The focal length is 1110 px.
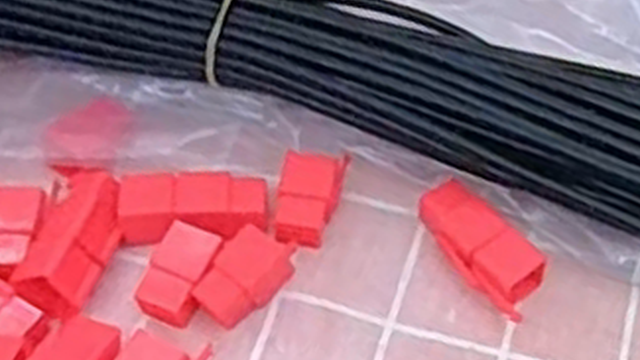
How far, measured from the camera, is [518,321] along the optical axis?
369 mm

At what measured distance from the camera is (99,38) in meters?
0.426

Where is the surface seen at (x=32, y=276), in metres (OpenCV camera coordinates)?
(-0.090, 0.031, 0.365)

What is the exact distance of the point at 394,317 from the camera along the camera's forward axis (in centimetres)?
37.4

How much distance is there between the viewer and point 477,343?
1.203 feet

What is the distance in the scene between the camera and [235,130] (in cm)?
41.0

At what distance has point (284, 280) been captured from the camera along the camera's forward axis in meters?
0.378

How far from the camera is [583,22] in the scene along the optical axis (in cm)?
42.7

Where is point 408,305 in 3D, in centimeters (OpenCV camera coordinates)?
(3.0, 4.3, 37.7)

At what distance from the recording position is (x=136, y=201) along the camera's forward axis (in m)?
0.385

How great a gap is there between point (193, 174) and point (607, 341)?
154 mm

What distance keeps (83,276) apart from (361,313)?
0.299 feet

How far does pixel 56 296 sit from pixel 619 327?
18.6cm

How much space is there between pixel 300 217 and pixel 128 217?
0.186 feet

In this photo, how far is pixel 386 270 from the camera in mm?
387

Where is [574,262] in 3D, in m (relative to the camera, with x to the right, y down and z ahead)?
(0.089, 0.029, 0.382)

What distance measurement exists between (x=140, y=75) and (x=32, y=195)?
2.49 inches

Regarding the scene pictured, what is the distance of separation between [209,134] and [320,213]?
0.052 meters
